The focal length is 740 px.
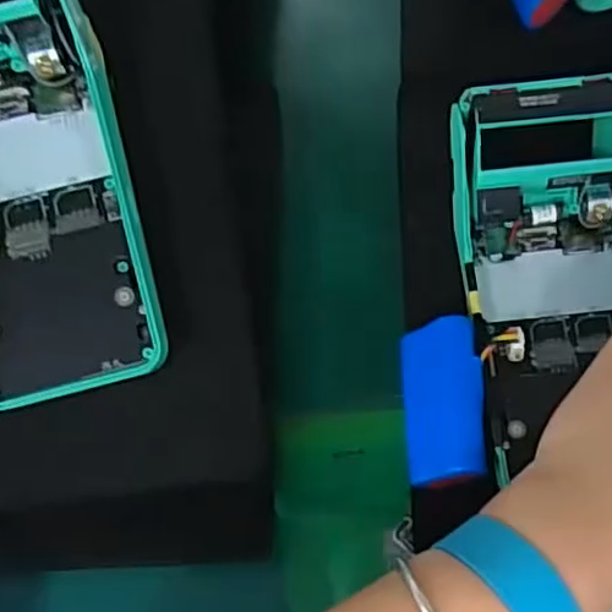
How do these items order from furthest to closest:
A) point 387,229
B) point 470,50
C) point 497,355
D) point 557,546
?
point 470,50 → point 387,229 → point 497,355 → point 557,546

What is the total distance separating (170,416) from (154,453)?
0.020 m

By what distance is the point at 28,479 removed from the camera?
35.8 centimetres

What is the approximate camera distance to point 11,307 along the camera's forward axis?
301 mm

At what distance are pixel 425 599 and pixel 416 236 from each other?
188 millimetres

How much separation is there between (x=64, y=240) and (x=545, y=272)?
202 millimetres

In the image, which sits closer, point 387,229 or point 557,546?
point 557,546

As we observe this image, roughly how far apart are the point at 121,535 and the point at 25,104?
0.652ft

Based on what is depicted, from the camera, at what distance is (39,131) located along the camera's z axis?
31.5 centimetres

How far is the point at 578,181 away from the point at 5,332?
0.783ft

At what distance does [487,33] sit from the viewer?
406 mm

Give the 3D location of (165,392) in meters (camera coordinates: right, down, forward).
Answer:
(-0.070, 0.045, 0.378)

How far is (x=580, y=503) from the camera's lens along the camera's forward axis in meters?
0.238

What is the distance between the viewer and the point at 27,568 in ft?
1.146

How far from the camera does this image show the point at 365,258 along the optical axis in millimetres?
361

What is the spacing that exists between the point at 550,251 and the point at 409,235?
6.7 cm

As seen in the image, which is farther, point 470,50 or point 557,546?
point 470,50

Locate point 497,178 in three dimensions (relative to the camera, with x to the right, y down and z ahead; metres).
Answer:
(0.080, -0.052, 0.310)

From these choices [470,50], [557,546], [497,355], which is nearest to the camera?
[557,546]

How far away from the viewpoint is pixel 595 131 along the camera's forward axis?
0.335m

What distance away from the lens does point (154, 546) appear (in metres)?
0.372

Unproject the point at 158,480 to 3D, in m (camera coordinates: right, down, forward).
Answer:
(-0.074, 0.090, 0.374)
